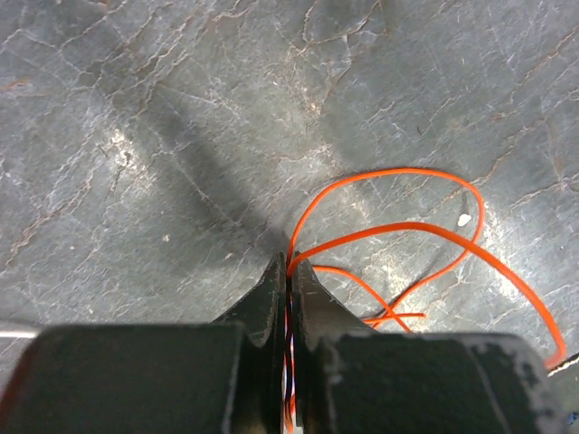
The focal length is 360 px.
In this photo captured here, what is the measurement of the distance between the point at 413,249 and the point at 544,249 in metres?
0.08

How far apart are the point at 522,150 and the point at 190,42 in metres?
0.15

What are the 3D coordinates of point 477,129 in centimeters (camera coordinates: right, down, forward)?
(7.9, -3.8, 15.3)

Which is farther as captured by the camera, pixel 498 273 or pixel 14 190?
pixel 498 273

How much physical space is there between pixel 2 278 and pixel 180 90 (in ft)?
0.32

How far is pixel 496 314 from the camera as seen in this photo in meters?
0.20

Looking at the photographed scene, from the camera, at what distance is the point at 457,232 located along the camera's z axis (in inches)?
6.80

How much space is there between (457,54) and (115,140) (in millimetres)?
132

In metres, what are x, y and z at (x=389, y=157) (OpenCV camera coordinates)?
(0.039, -0.025, 0.148)

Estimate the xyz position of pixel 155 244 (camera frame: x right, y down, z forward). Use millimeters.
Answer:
(-55, 11, 139)

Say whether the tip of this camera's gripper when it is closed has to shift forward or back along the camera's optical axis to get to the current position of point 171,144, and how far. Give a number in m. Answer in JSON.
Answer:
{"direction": "back", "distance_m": 0.023}

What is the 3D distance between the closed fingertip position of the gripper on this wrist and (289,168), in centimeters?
4.0

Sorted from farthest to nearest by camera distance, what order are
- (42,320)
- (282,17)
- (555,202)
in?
(555,202)
(42,320)
(282,17)

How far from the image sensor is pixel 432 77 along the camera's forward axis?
0.14 metres

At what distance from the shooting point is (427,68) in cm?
13.8

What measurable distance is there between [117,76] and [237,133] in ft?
0.14

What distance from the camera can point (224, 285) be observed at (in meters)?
0.15

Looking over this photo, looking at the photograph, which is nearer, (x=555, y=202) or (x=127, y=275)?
(x=127, y=275)

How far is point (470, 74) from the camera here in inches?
5.62

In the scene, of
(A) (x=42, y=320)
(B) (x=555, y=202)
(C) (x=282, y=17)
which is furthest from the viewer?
(B) (x=555, y=202)

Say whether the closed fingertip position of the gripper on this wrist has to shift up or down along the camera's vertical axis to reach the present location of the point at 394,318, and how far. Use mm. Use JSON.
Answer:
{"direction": "down", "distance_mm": 33}

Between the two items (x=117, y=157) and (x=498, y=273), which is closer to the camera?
(x=117, y=157)

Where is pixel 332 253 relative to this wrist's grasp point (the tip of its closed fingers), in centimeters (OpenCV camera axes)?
(1.9, -0.3, 1.1)

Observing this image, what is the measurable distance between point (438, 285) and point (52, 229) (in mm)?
174

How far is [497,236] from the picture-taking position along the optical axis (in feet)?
0.59

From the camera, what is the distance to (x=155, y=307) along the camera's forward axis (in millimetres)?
150

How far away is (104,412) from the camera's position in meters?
0.03
